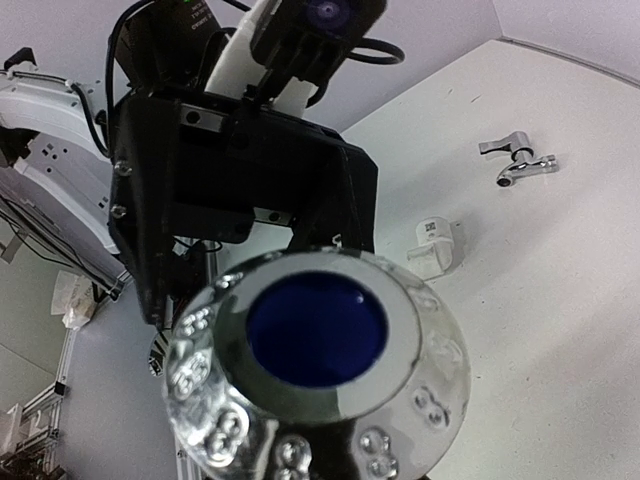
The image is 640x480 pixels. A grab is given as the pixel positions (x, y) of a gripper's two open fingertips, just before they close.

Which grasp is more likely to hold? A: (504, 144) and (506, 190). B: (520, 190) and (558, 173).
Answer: A

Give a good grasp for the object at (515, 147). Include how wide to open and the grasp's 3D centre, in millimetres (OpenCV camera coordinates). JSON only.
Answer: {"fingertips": [[475, 160], [533, 142]], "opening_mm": 82, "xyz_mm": [242, -112, 378]}

